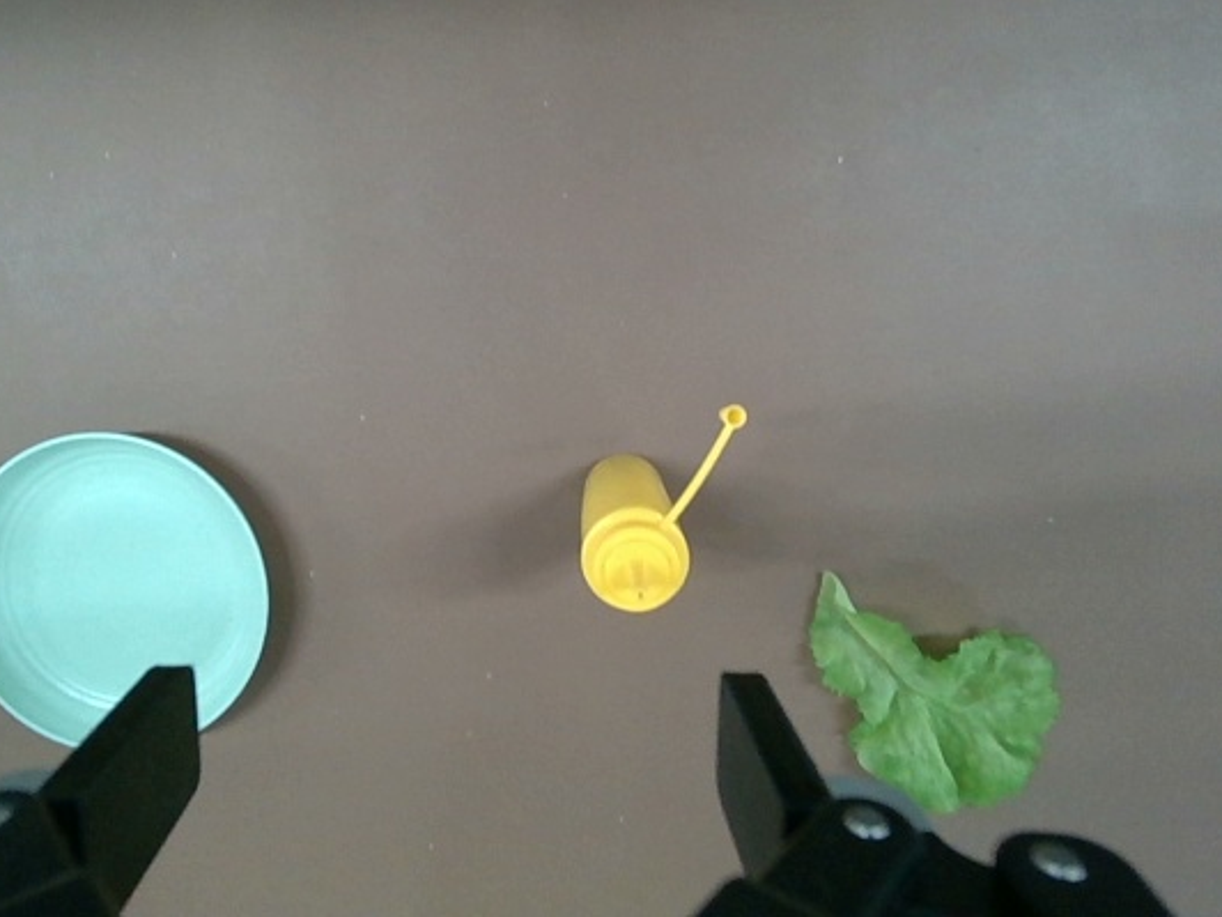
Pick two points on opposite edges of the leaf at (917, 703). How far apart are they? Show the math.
True size ≈ 13.7 cm
Edges: (822, 672), (1041, 744)
Size in the image = √((1041 − 822)² + (744 − 672)²) = 231 px
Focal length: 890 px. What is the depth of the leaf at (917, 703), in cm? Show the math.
Distance from the camera = focal length × true size ÷ size in the image = 890 × 13.7 ÷ 231 = 52.8 cm
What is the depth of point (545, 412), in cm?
53.2
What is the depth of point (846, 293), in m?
0.52
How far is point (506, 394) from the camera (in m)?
0.53
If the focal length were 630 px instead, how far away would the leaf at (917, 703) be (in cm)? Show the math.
Distance from the camera = focal length × true size ÷ size in the image = 630 × 13.7 ÷ 231 = 37.4 cm
